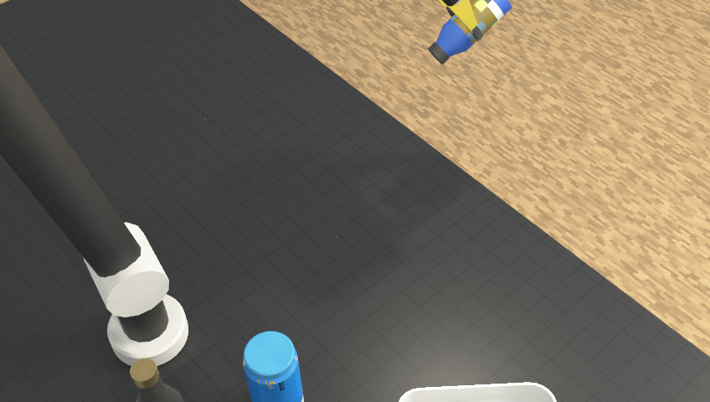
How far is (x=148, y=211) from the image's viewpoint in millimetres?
1476

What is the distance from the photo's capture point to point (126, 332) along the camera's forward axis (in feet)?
4.177

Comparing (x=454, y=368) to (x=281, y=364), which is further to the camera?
(x=454, y=368)

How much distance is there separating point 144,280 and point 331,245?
1.165 ft

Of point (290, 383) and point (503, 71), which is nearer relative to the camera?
point (290, 383)

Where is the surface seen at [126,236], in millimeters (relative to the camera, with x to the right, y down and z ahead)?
(-288, 45, 1124)

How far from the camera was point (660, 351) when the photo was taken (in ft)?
4.207

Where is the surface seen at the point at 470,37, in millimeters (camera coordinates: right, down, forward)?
(154, -220, 1201)

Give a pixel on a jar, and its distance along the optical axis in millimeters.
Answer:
(272, 368), 1114 millimeters

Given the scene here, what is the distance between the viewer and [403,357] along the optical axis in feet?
4.222

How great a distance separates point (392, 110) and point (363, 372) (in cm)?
164.9

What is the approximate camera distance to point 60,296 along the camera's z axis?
137.0 centimetres

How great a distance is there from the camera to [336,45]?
3.040 metres

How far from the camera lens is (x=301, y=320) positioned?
1.332 m

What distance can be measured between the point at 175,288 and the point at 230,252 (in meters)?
0.104

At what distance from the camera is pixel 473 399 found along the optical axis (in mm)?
1235

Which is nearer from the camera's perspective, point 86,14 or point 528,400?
point 528,400

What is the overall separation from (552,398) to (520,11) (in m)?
2.171
